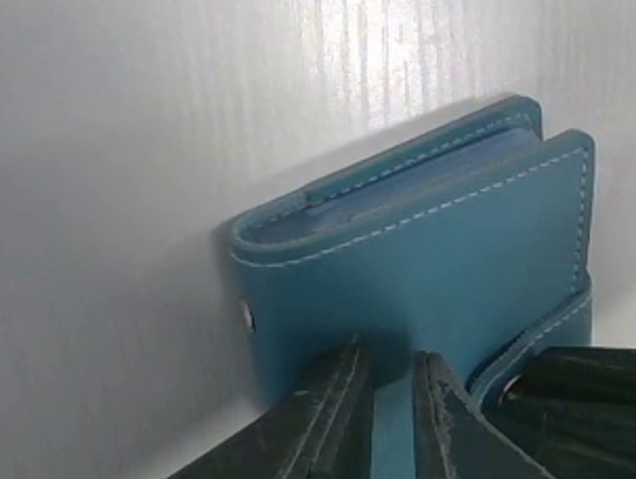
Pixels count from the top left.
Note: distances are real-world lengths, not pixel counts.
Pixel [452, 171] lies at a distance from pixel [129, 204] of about 6.0 centimetres.
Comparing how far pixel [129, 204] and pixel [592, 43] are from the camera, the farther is pixel [592, 43].
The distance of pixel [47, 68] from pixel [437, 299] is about 7.9 centimetres.
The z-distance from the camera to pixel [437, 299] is 15.6 centimetres.
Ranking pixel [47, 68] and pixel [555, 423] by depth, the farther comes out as pixel [555, 423].
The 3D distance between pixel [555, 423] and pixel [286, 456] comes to 8.1 centimetres.
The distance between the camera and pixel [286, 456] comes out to 9.1 centimetres.
